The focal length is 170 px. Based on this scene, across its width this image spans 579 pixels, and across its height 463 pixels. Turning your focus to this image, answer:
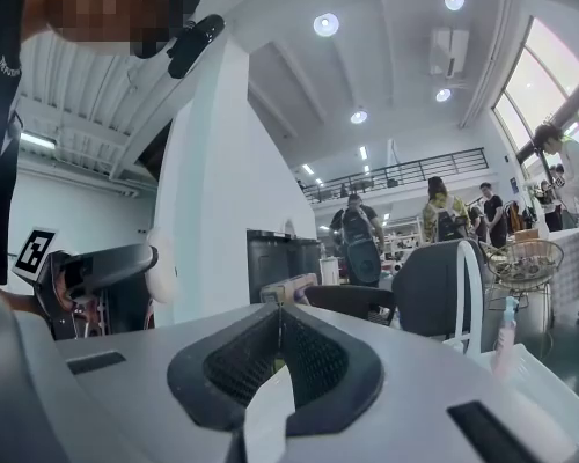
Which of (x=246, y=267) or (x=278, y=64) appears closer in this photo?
(x=246, y=267)

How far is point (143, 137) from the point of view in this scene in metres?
1.599

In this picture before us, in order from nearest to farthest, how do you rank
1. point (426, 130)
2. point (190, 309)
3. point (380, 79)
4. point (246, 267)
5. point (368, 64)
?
1. point (190, 309)
2. point (246, 267)
3. point (368, 64)
4. point (380, 79)
5. point (426, 130)

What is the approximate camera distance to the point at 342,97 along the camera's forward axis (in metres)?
4.751

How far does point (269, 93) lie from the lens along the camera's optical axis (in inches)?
179.37

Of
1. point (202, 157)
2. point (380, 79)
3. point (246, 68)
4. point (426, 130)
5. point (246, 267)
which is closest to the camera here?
point (202, 157)

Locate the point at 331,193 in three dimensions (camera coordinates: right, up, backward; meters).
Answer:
(1.597, 1.400, -6.420)

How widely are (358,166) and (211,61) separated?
6.479 metres

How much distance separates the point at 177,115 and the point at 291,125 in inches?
208.58

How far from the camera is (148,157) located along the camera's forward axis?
210.6 cm

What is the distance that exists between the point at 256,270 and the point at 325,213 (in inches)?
211.64

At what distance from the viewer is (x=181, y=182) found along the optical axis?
0.656 meters

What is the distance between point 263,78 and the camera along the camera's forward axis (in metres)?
4.001

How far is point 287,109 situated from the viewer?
5172 millimetres

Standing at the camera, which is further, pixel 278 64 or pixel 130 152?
pixel 278 64

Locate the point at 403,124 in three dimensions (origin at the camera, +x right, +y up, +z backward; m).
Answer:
(4.008, 3.609, -4.880)

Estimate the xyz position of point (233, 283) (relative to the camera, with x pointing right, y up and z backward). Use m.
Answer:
(-0.215, -0.202, -0.650)

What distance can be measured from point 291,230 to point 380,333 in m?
3.188

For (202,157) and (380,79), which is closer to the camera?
(202,157)

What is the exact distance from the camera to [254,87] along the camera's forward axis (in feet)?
13.487

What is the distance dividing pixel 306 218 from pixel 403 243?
3.430 metres

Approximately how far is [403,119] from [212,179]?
7010 millimetres

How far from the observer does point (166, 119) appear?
1445 millimetres
